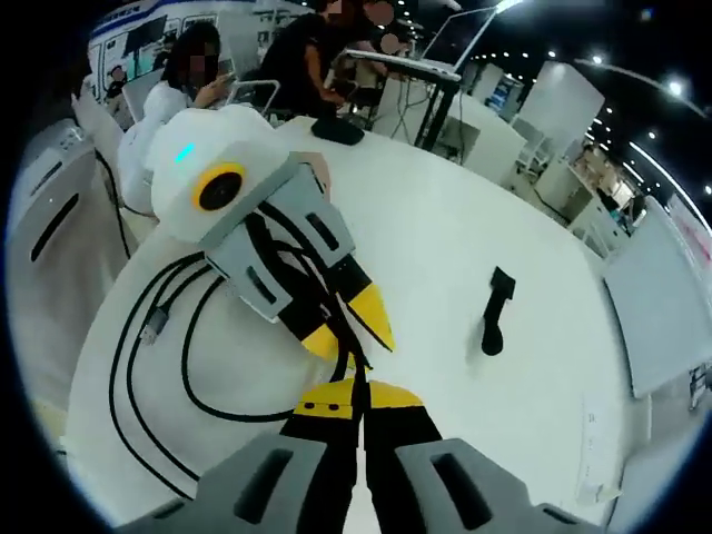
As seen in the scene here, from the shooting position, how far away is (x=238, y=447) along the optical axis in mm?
105

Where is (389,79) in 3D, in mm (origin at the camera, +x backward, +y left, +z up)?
(-1319, -157, 1377)

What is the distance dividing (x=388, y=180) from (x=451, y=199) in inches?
4.10

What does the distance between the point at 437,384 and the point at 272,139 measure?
20.0 cm

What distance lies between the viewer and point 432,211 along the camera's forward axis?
0.310 meters

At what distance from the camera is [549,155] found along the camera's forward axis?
2668mm

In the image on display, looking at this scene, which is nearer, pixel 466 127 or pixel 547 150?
pixel 466 127

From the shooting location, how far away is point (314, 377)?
0.501ft

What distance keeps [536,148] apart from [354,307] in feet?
10.200

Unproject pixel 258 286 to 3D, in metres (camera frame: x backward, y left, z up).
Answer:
(-0.135, 0.068, -0.012)

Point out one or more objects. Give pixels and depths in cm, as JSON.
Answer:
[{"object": "black Velcro strap", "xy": [495, 312], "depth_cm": 22.6}, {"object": "table", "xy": [467, 223], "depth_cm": 31.9}]

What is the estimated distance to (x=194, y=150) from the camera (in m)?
0.066

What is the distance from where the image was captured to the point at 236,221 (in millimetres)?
121

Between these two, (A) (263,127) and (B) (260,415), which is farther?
(B) (260,415)

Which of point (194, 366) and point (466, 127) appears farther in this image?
point (466, 127)

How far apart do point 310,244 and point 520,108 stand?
5500 millimetres

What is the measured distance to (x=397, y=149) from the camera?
41.7cm

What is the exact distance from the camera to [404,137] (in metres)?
1.630
